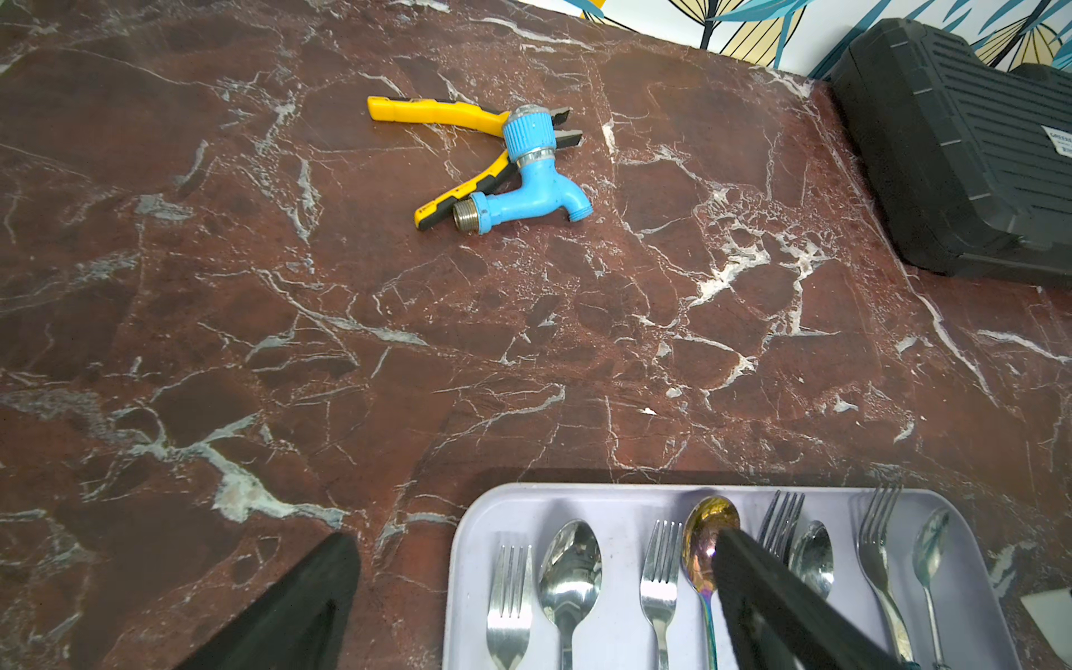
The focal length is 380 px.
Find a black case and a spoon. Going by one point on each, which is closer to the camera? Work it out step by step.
Black case: pixel (969, 173), depth ≈ 34.3 cm
Spoon: pixel (571, 570), depth ≈ 20.3 cm
Depths: 20.3 < 34.3
Closer to the camera: spoon
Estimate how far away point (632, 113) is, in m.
0.379
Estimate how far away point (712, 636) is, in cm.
22.4
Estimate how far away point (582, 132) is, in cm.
33.2
